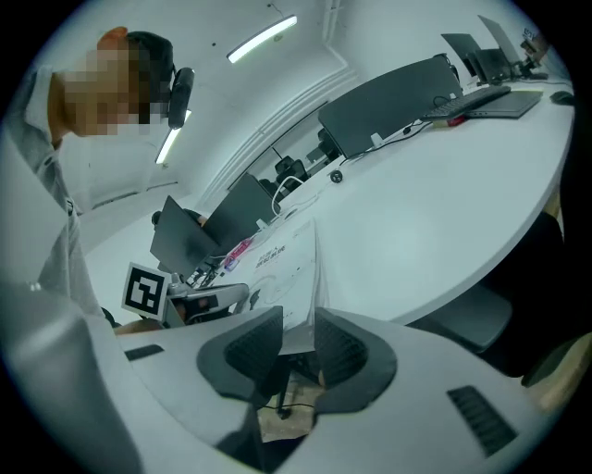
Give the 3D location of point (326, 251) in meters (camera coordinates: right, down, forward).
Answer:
(0.045, 0.021, 0.207)

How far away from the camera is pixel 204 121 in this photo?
228.6 centimetres

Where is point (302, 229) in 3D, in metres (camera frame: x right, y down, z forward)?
(0.013, -0.019, 0.327)

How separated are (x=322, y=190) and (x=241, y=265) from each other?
413 mm

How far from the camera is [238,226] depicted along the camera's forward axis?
717 mm

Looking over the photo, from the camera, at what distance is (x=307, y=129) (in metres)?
2.876

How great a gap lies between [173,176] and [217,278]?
435.7 centimetres

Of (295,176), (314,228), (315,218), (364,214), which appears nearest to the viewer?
(364,214)

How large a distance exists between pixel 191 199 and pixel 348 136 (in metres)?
4.405

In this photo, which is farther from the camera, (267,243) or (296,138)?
(296,138)

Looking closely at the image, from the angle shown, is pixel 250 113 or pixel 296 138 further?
pixel 296 138

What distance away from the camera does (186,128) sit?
211.1 centimetres

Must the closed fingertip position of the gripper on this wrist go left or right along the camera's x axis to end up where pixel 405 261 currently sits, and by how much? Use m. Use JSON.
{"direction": "right", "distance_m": 0.107}

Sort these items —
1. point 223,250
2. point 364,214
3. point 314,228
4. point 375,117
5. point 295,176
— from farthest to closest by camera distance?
1. point 295,176
2. point 223,250
3. point 375,117
4. point 314,228
5. point 364,214

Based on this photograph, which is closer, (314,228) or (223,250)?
(314,228)

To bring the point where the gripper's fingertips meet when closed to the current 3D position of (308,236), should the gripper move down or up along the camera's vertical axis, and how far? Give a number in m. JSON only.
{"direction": "up", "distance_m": 0.054}

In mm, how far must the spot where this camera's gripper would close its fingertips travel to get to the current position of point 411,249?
124

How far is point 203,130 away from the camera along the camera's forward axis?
2.437m

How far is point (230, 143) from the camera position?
8.805 ft

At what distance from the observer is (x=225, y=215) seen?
2.258 ft

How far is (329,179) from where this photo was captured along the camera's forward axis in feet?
1.914

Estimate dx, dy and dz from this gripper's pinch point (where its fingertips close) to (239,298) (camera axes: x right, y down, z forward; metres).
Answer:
(-0.091, 0.052, 0.111)

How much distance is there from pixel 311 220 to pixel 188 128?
12.626 ft

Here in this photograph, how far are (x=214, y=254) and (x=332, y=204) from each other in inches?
32.54

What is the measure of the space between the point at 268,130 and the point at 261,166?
3.217ft

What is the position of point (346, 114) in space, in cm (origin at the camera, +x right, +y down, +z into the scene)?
(19.3, -47.5, 41.9)

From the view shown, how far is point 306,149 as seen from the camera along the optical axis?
123.81 inches
